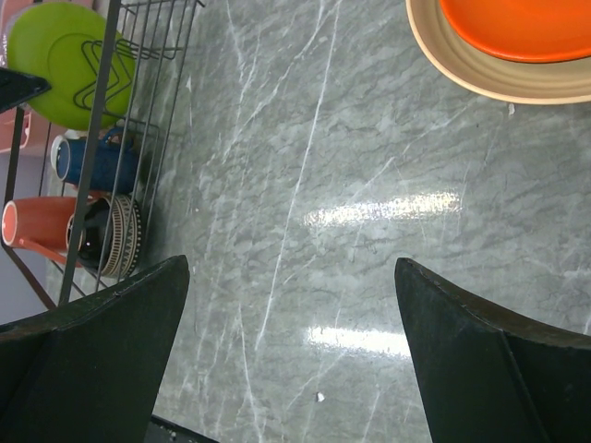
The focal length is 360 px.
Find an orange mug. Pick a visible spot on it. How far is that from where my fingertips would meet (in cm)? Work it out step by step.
Where the fingertips would meet: pixel (289, 264), depth ≈ 14.9 cm
Orange mug: pixel (33, 221), depth ≈ 45.8 cm
Ahead = object depth - fingertip depth = 45.8 - 14.9 = 30.9 cm
Right of the fingertips ≈ -33.7 cm
Down from the fingertips ≈ -1.6 cm
Total distance = √(ahead² + right² + down²) = √(30.9² + (-33.7)² + (-1.6)²) = 45.7 cm
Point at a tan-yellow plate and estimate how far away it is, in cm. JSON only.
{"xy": [547, 83], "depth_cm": 20.3}
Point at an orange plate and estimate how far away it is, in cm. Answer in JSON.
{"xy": [532, 31], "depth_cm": 20.8}
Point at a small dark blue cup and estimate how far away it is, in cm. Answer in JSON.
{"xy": [68, 156], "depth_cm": 41.0}
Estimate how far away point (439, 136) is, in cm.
25.7
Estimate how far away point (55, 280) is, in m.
0.697
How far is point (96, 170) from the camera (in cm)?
42.8
